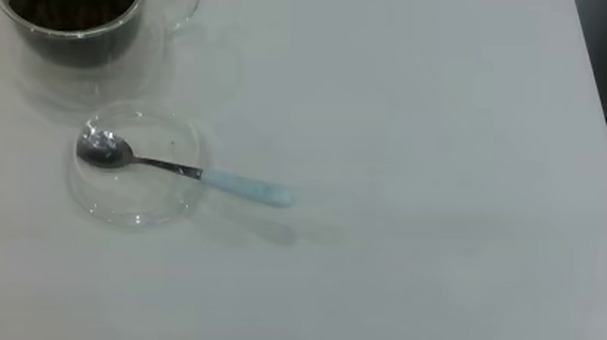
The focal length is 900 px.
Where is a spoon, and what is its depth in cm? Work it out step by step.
Pixel: (101, 150)
Endpoints: (78, 141), (284, 206)
Size in the image = sqrt((284 - 78)**2 + (206 - 141)**2) = 216 px
Physical size ~ 13.2 cm
Distance = focal length * physical size / size in the image = 900 * 13.2 / 216 = 55.0 cm
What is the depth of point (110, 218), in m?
0.532
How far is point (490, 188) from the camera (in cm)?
55.8
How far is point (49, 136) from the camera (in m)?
0.558
